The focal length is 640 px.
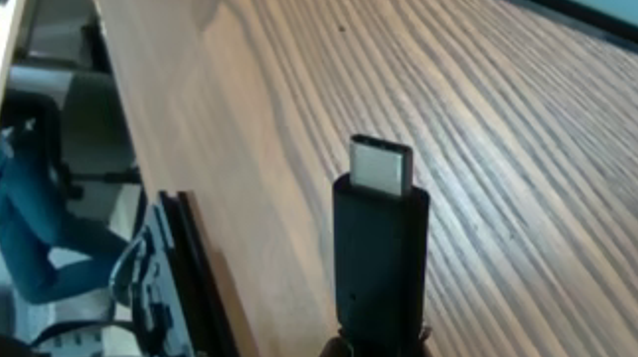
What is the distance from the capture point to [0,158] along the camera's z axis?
7.567 feet

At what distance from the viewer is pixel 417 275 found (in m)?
0.09

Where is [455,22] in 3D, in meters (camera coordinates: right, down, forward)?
(0.052, -0.060, 0.238)

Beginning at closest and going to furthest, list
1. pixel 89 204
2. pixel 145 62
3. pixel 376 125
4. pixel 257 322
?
pixel 376 125 < pixel 257 322 < pixel 145 62 < pixel 89 204

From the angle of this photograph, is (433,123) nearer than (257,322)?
Yes

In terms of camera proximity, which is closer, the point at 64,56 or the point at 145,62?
the point at 145,62

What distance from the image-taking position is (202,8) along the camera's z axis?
447 millimetres

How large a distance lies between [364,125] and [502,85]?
80 millimetres

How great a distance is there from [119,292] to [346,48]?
0.25m

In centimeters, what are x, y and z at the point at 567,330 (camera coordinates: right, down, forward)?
(7.6, 4.6, 19.3)

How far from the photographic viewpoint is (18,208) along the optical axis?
237.6 cm

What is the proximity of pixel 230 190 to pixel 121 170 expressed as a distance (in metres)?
2.29

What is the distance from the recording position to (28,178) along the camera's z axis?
2328 mm

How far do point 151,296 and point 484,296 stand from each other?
0.809 ft

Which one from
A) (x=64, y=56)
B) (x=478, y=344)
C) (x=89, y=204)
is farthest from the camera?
(x=89, y=204)

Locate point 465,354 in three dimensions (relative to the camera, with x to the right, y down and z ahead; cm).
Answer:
(5.2, 6.2, 22.8)

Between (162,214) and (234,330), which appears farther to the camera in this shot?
(162,214)

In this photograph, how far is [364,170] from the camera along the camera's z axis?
8.5 cm

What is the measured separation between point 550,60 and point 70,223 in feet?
7.97

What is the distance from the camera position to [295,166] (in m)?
0.33

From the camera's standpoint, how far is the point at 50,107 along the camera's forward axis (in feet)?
7.73

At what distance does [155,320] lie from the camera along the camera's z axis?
15.33 inches

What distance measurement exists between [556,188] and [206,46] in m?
0.30
